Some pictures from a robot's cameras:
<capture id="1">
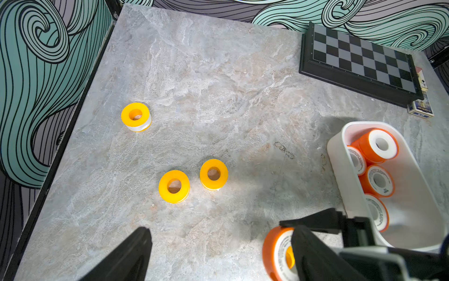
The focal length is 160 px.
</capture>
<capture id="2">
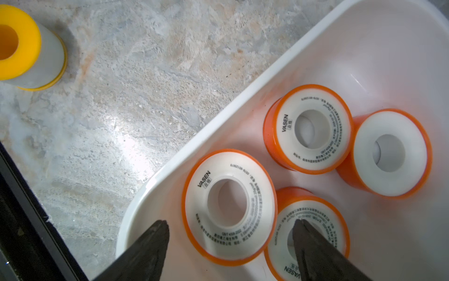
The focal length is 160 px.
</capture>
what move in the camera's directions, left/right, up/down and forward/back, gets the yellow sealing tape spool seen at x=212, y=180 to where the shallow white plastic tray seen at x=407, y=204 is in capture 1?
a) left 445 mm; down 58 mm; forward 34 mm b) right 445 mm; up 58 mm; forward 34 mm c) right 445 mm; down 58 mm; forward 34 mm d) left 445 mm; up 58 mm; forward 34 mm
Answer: c
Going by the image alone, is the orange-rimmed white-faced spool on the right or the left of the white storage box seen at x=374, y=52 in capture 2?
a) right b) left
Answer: b
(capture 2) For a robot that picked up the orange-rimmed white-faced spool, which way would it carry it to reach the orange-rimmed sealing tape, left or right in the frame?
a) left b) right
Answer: b
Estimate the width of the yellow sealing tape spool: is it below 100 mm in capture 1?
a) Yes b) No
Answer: a
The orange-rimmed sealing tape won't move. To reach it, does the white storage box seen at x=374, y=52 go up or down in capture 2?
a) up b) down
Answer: b
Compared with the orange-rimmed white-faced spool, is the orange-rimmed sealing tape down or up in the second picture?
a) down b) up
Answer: b
